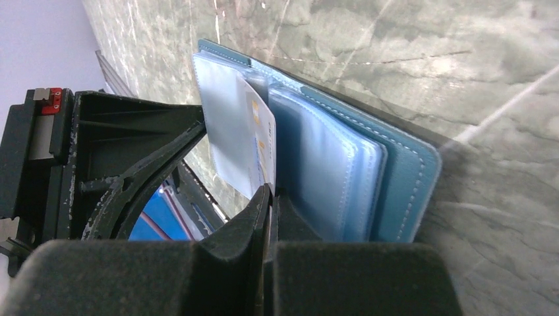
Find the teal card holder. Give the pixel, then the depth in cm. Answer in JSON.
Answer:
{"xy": [403, 171], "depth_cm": 8.8}

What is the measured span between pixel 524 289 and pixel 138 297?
98 mm

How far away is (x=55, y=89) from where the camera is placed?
16.0cm

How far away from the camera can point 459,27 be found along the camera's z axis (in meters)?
0.067

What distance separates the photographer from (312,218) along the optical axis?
12.8 centimetres

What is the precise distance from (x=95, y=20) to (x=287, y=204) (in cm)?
53.3

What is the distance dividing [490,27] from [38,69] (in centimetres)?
72.6

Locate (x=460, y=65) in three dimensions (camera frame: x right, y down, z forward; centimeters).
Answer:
(4.3, -2.3, 7.0)

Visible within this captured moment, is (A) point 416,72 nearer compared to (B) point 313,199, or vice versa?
(A) point 416,72

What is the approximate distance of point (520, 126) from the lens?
0.213 ft

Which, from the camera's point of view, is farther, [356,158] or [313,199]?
[313,199]

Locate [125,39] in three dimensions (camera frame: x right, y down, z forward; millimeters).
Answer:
(-195, -144, 347)

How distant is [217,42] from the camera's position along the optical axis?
0.538 ft

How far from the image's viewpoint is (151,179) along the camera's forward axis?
177mm

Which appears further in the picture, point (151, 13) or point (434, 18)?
point (151, 13)

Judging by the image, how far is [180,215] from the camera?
1.679 ft

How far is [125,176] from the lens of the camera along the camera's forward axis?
0.148 meters

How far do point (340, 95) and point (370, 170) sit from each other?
1.21 inches
